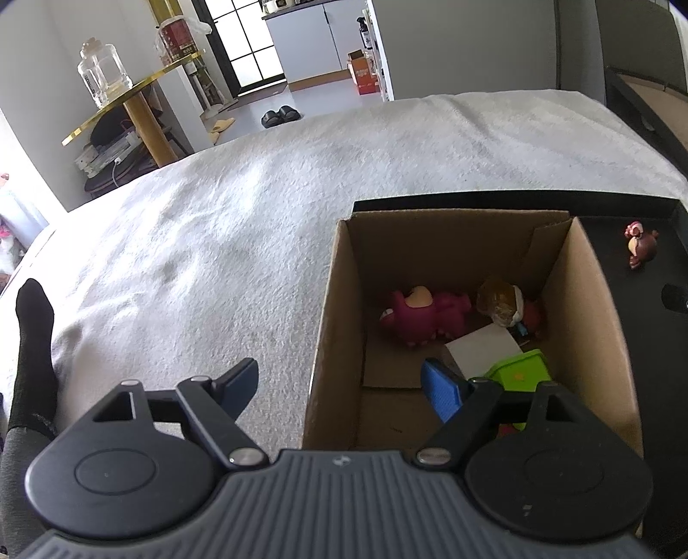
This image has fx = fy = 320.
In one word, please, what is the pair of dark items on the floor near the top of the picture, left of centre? Slippers
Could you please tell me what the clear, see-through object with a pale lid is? A bottle or jug
Which is more close to camera, the point at (112,271) or the point at (543,78)? point at (112,271)
I need to know which is nearer the camera, the point at (502,76) or the cardboard box at (331,310). cardboard box at (331,310)
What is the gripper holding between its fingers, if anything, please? Nothing
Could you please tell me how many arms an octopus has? Eight arms
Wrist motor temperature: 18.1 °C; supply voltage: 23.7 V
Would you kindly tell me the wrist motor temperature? 18.1 °C
